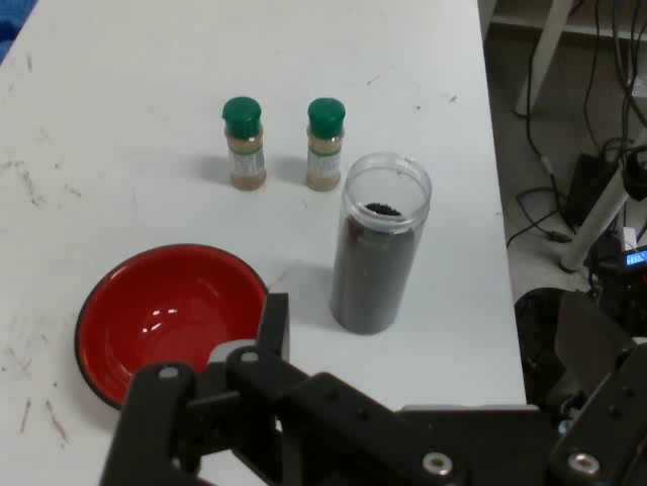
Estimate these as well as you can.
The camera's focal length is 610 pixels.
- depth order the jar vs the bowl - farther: The bowl.
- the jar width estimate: 60 mm.
